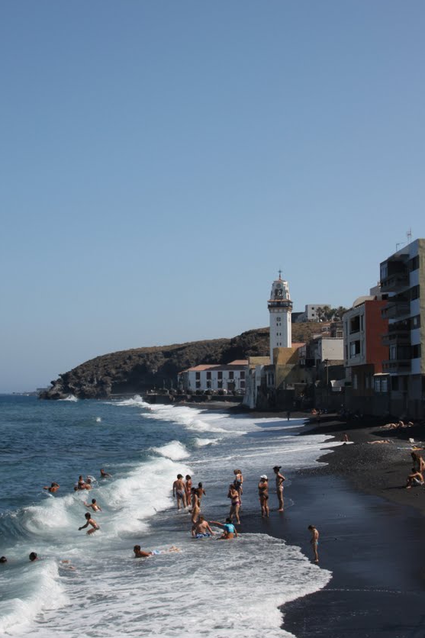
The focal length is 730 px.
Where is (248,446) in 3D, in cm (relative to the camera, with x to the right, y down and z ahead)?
(219, 781, 4485)

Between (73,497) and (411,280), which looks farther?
(411,280)

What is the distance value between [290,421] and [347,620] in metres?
55.6

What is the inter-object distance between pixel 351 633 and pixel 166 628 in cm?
303

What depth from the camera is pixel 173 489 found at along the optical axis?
28.5m

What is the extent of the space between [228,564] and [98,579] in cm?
284

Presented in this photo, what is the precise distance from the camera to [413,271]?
155 ft

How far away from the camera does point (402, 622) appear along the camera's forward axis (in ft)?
36.8

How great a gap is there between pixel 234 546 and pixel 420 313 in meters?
31.2

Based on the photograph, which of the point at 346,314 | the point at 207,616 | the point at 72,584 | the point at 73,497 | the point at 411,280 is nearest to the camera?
the point at 207,616

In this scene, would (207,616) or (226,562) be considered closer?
(207,616)

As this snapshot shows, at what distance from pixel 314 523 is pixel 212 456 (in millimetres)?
21668

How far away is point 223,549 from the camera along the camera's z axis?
1765 centimetres

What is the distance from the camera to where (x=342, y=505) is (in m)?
22.0

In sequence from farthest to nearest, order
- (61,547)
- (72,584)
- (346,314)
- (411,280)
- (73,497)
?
(346,314) > (411,280) > (73,497) > (61,547) > (72,584)

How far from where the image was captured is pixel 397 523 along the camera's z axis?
60.5 feet

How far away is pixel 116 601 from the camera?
1387cm

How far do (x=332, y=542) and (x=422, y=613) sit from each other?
569 cm

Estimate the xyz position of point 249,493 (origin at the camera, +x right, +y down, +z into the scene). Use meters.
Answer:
(1.33, 6.22, 26.19)

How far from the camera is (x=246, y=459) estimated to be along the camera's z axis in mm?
37348

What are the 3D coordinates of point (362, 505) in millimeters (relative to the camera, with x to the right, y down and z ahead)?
(4427, 5501, 21703)

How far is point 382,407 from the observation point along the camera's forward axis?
50.8 metres
